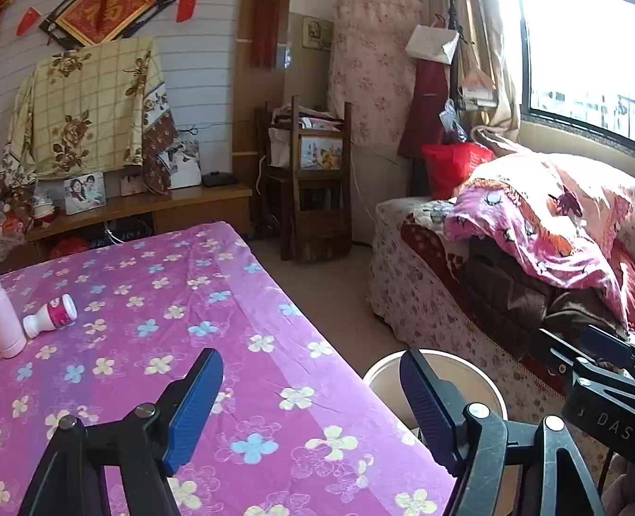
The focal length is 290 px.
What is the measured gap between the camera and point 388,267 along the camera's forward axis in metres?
1.01

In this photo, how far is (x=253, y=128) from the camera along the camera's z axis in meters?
1.67

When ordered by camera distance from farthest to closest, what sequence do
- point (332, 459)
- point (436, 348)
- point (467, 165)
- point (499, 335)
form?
1. point (467, 165)
2. point (436, 348)
3. point (499, 335)
4. point (332, 459)

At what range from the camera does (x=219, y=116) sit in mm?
1534

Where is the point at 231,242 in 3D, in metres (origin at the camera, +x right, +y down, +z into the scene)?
(-0.214, -0.041, 0.698)

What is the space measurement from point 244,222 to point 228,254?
0.98 metres

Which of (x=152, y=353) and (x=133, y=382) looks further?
(x=152, y=353)

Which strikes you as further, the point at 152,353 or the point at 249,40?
the point at 249,40

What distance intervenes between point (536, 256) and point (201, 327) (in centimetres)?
76.8

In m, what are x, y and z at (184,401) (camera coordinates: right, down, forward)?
(-0.042, 0.044, 0.075)

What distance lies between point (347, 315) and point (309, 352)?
2.727 feet

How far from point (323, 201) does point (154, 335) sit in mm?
1464

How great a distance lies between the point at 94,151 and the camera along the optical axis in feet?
3.68

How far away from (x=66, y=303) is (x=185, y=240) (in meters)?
0.39

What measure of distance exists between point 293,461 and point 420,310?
29.63 inches

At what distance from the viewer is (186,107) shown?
140.8 centimetres

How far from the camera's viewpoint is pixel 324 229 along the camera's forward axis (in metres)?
1.57

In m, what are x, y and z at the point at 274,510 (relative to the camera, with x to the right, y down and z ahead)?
(-0.035, 0.214, 0.173)

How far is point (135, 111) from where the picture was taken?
3.647ft

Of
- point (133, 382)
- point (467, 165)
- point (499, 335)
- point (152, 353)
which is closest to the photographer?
point (133, 382)

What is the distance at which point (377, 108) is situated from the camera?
1.53 meters

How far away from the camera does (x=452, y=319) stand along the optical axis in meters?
0.75

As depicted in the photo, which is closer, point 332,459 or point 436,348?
point 332,459
